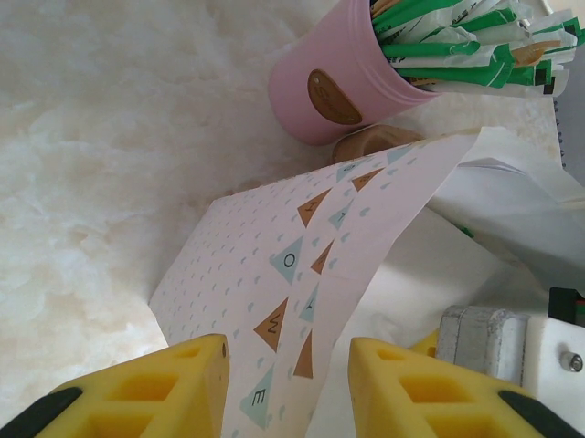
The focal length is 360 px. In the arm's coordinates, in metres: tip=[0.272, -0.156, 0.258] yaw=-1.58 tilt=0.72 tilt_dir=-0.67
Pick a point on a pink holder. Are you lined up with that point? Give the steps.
Pink holder: at (338, 87)
Going straight down, the gripper lands at: (152, 284)
Offset right in the image ≈ 0.117 m
Offset up in the image ≈ 0.157 m
Image right, in the arm's axes = (cos(yaw), sin(yaw)) = (cos(-1.58), sin(-1.58)) = (-0.009, -1.000)
Image up, in the arm's axes = (-sin(yaw), cos(yaw)) = (1.000, -0.009)
Move = offset right × image right + offset up × image up = 0.117 × (-0.009, -1.000) + 0.157 × (1.000, -0.009) = (0.156, -0.118) m
New position = tip + move = (0.272, -0.156) + (0.156, -0.118) = (0.428, -0.274) m
Distance to move = √(0.156² + (-0.118)²) = 0.196 m
Lined up (within 0.02 m)? 0.196 ≥ 0.02, so no
